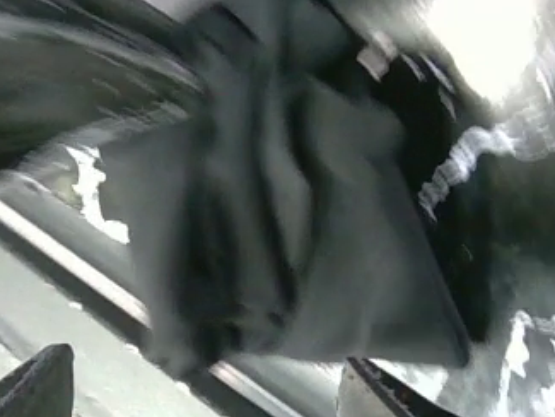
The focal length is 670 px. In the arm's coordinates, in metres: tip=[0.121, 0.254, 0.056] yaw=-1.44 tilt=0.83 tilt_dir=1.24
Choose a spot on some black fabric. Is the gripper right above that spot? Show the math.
Black fabric: at (267, 205)
Where the gripper would land: (295, 307)
Gap right in the image ≈ -0.011 m
Gap up in the image ≈ 0.025 m
Image right, in the arm's axes = (cos(yaw), sin(yaw)) = (cos(-1.44), sin(-1.44)) = (0.130, -0.991)
Image up, in the arm's axes = (-sin(yaw), cos(yaw)) = (0.991, 0.130)
Move = gap right * image right + gap up * image up = -0.011 * (0.130, -0.991) + 0.025 * (0.991, 0.130) = (0.023, 0.014) m
Goal = tip + move = (0.121, 0.254) + (0.023, 0.014) = (0.144, 0.268) m
Length of the move = sqrt(0.023^2 + 0.014^2) = 0.027 m
Lined up (within 0.02 m)? 0.027 >= 0.02, so no
